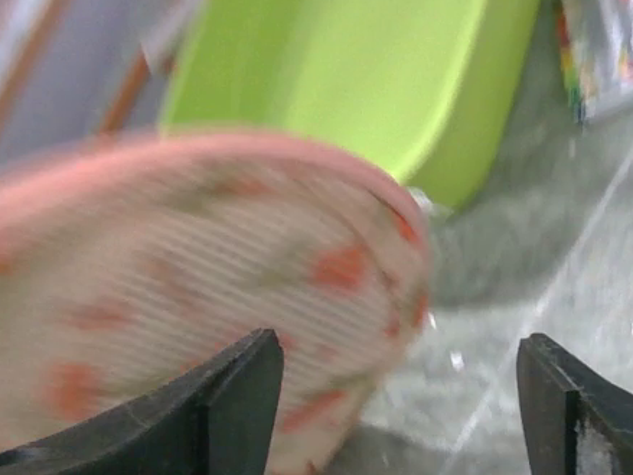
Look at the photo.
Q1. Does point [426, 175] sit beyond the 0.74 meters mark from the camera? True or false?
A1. false

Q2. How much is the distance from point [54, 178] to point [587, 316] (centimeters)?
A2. Best guess: 23 centimeters.

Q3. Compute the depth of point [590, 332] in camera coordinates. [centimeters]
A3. Depth: 28 centimeters.

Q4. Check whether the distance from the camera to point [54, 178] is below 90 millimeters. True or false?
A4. false

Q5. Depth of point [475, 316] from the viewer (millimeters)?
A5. Estimated at 330 millimeters.

